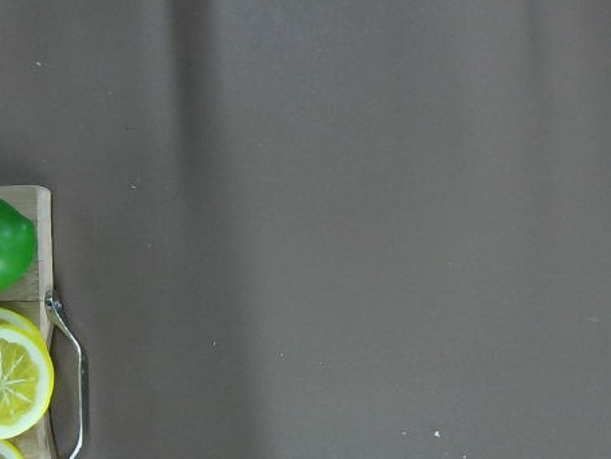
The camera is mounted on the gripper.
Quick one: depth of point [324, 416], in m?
0.350 m
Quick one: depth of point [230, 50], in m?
0.360 m
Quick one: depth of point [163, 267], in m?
0.355 m
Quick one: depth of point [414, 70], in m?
0.357 m
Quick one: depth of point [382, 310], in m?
0.352 m
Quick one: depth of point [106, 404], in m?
0.352 m
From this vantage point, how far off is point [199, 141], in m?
0.358 m
